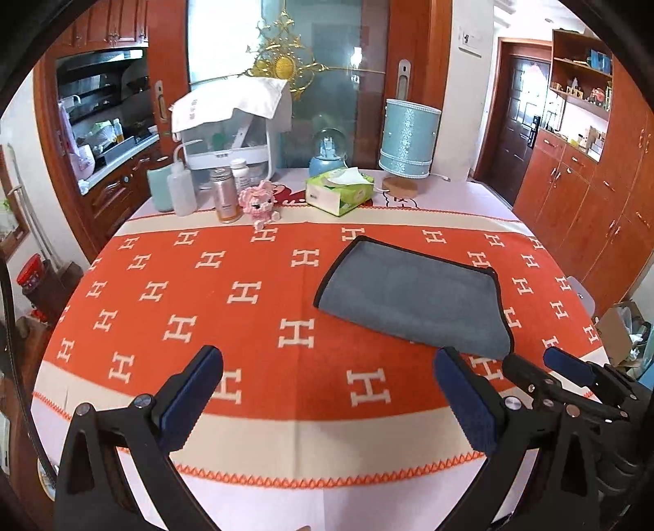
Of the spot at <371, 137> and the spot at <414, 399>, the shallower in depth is the spot at <414, 399>.
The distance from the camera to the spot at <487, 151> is 97.5 inches.
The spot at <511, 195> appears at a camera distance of 90.9 inches.
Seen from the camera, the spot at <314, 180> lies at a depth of 20.3 inches.
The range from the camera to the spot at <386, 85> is 22.6 inches.
